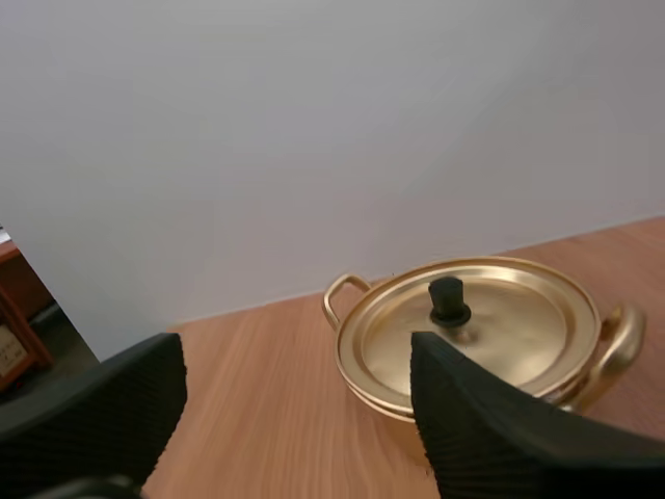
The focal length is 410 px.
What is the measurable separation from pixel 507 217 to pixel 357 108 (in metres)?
0.213

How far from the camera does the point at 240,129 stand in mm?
441

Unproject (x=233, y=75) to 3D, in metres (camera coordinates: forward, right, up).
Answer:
(0.418, -0.111, 0.180)

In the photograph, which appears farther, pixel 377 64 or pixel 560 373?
pixel 377 64

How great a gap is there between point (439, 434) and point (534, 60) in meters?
0.422

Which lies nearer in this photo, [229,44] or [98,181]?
[229,44]

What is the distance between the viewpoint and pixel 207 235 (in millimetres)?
498

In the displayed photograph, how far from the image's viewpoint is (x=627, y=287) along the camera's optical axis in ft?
1.194

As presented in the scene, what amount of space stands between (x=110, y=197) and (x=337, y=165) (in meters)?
0.274

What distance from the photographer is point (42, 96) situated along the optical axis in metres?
0.430

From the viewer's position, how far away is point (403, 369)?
249 mm

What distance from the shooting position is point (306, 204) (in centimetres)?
47.5

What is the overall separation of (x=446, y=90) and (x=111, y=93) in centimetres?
35.4

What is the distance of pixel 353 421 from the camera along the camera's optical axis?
31.4 cm

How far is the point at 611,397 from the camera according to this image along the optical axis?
10.57 inches

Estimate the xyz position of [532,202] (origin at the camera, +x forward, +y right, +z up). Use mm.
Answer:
(460, 220, 53)

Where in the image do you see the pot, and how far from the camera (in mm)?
(468, 323), 263 mm

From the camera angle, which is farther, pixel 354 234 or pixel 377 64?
pixel 354 234
